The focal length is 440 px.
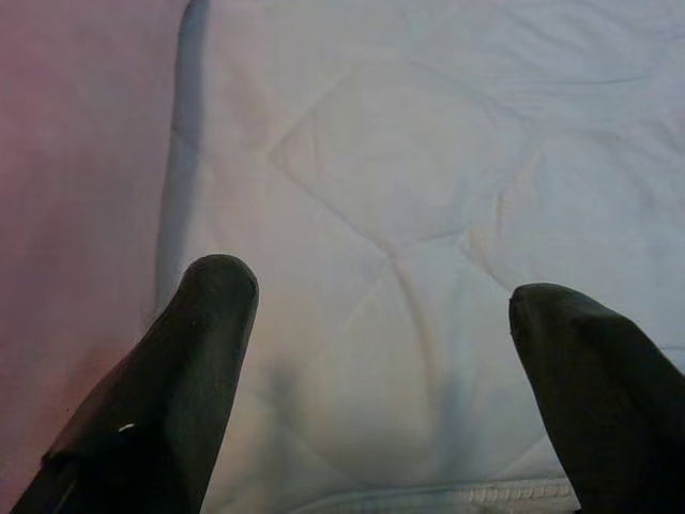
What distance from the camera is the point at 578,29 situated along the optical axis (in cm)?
26.6

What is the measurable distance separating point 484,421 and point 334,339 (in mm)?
77

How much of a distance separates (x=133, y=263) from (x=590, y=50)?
0.902 feet

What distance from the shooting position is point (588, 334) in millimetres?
73

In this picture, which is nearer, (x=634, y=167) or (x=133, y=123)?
(x=133, y=123)

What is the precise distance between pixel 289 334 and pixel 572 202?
0.15 m

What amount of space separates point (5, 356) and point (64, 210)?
0.04 m

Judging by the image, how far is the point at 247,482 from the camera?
188mm

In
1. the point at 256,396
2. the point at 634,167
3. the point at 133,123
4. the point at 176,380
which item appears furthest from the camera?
the point at 634,167

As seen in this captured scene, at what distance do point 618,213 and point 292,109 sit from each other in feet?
0.59

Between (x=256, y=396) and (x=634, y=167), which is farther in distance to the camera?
(x=634, y=167)

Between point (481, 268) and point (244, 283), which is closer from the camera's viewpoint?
point (244, 283)

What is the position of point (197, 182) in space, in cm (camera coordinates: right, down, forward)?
(-8.1, -4.1, 23.5)

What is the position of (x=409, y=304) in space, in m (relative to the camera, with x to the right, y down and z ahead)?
(0.029, 0.022, 0.205)

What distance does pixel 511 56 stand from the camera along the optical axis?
0.26m

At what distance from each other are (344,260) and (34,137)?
0.13 metres

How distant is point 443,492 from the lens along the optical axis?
8.22 inches

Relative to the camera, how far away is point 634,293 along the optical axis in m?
0.20

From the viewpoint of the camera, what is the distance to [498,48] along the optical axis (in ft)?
0.86

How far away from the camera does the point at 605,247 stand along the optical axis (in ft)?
0.69

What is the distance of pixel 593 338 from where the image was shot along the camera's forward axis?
0.234ft

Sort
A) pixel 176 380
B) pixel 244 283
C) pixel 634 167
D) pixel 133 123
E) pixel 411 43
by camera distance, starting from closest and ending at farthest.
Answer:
pixel 176 380 → pixel 244 283 → pixel 133 123 → pixel 634 167 → pixel 411 43

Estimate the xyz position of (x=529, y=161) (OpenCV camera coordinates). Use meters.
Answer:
(0.095, -0.051, 0.228)
